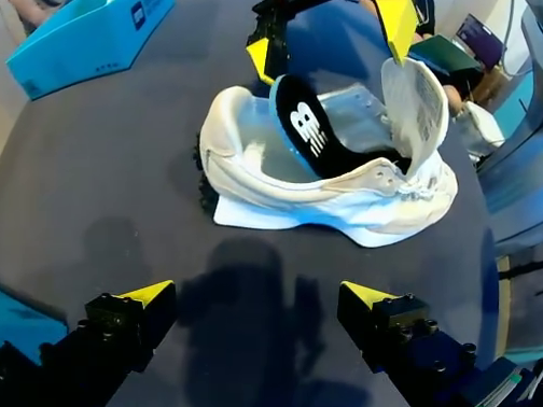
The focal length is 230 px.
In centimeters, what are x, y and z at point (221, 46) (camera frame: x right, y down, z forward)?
(-8.6, -28.2, 33.3)

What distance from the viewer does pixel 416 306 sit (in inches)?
2.57

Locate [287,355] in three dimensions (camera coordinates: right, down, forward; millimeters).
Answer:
(17, 145, 182)

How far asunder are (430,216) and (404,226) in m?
0.04

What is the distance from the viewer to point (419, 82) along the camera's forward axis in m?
0.11

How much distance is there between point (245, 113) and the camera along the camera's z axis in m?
0.15

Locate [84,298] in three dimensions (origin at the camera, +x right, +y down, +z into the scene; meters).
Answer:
(-0.200, 0.106, 0.168)

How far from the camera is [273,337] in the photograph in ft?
0.61

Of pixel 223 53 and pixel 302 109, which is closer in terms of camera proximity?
pixel 302 109

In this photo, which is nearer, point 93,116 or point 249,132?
point 249,132

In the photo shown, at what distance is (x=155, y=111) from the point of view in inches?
10.36

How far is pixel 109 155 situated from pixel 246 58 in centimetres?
26.2

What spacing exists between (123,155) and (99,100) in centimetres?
14.7

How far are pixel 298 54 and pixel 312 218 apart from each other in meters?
0.32

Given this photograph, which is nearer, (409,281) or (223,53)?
(409,281)

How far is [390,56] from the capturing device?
401mm

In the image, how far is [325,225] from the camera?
23.2 cm

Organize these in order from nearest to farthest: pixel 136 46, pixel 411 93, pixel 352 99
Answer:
pixel 411 93 → pixel 352 99 → pixel 136 46

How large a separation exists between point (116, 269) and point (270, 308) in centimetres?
16.1

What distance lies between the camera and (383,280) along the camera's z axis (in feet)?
0.71

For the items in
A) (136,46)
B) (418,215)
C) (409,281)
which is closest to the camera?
(418,215)

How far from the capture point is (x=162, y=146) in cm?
24.4

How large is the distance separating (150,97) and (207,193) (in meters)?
0.19
